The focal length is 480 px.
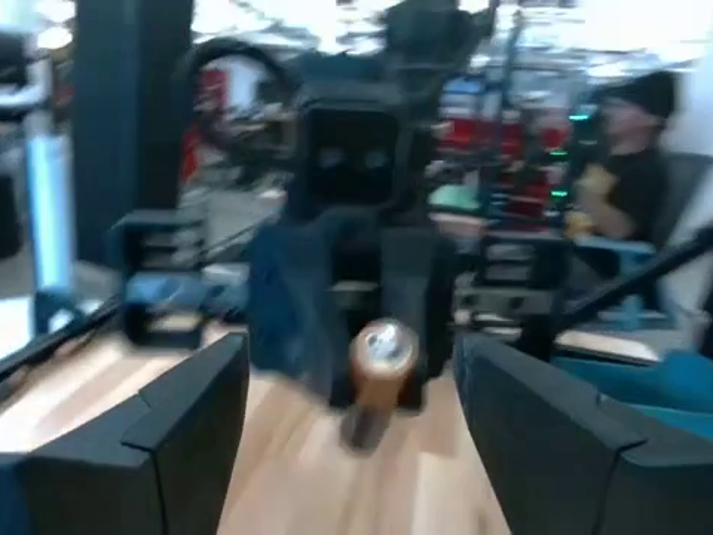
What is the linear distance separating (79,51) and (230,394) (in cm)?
326.7

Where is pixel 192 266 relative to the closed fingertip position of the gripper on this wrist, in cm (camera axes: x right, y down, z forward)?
(-7.2, -2.0, 9.3)

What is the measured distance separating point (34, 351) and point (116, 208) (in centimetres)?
265.6

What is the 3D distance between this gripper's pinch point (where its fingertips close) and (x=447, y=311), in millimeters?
86

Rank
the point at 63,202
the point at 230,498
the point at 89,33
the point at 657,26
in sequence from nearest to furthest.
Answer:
the point at 230,498
the point at 63,202
the point at 89,33
the point at 657,26

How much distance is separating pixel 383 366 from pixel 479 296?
0.371 feet

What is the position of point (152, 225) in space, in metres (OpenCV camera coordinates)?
(-0.089, -0.018, 0.202)

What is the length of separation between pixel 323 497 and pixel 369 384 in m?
0.294

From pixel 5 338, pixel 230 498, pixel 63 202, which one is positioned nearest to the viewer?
pixel 230 498

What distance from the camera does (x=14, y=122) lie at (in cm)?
345.4

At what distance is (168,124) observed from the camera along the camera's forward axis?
9.831 ft

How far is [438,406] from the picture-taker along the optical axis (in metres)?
0.521

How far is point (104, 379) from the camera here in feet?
1.583

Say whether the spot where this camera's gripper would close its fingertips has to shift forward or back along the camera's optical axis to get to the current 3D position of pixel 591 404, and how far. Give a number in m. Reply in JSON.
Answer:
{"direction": "back", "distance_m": 0.036}

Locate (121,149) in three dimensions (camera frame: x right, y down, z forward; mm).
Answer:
(-1396, -701, 2739)

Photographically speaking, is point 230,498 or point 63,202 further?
point 63,202

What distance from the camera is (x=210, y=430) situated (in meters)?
0.075

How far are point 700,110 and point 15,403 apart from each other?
437.5cm

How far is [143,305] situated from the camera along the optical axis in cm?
20.2

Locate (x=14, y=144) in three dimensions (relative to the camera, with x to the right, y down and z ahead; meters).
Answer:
(-2.644, -0.950, 3.481)

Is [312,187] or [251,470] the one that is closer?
[312,187]

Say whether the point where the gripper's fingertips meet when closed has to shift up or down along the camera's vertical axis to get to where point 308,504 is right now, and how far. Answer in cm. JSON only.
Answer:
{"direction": "down", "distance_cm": 16.2}

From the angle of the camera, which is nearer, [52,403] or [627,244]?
[52,403]

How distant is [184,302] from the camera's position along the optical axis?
0.658ft

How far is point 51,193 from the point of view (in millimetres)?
2089

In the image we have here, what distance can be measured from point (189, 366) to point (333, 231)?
0.120m

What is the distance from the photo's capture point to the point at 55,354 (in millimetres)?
507
